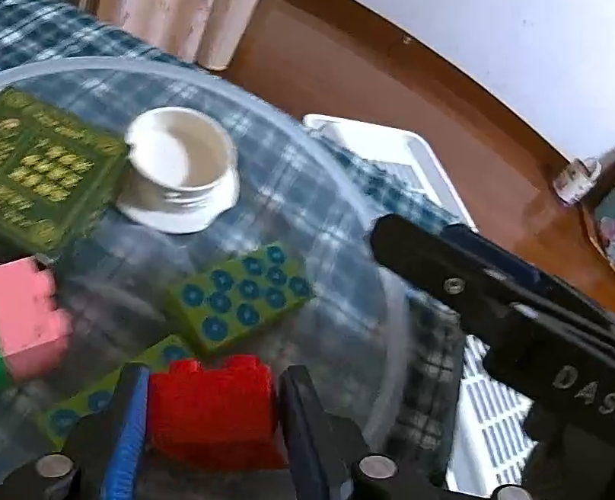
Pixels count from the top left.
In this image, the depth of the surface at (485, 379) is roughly 43cm.
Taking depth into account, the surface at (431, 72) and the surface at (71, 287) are 259cm apart.
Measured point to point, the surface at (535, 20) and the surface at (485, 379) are 233cm apart.
